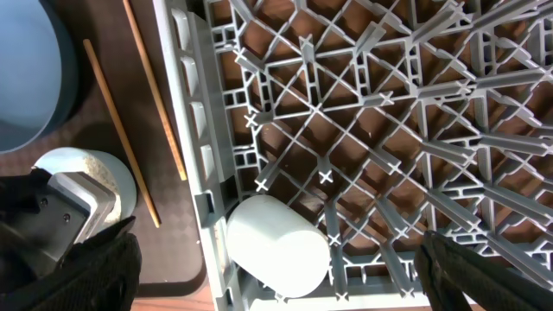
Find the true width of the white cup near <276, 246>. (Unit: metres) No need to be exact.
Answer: 0.07
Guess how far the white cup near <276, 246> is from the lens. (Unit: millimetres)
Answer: 214
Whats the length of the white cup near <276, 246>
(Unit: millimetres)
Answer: 103
